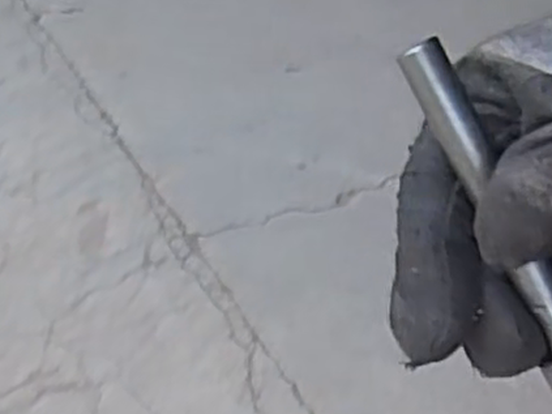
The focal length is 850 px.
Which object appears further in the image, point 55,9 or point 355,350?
point 55,9

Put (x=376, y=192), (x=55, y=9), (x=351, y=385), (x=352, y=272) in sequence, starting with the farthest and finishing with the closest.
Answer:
(x=55, y=9) > (x=376, y=192) > (x=352, y=272) > (x=351, y=385)

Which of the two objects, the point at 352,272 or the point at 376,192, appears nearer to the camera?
the point at 352,272

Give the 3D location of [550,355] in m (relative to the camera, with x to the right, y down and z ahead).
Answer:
(0.089, 0.048, 0.271)

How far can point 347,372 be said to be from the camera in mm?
1602

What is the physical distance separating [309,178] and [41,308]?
0.701 meters

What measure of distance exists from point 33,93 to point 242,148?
2.044ft

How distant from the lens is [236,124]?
7.104ft

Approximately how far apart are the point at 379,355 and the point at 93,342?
0.566 meters

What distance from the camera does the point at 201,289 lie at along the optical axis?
179.2 centimetres

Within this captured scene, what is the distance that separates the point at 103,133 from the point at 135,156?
141mm

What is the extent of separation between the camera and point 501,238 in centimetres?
23.1

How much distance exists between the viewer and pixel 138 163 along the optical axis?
2.086 metres

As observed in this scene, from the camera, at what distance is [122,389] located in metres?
1.615

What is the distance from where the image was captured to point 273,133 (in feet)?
7.109

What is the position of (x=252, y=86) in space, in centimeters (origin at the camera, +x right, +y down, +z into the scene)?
(-6.5, -33.7, 243.5)

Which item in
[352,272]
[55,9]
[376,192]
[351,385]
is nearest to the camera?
[351,385]

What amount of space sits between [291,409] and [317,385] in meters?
0.069

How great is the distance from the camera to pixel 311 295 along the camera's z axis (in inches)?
69.11

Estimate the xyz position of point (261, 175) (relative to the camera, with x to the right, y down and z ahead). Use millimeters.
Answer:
(-34, -75, 2070)

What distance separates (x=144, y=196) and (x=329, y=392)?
2.302 feet

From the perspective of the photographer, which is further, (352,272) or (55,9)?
(55,9)

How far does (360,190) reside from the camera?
2.029m
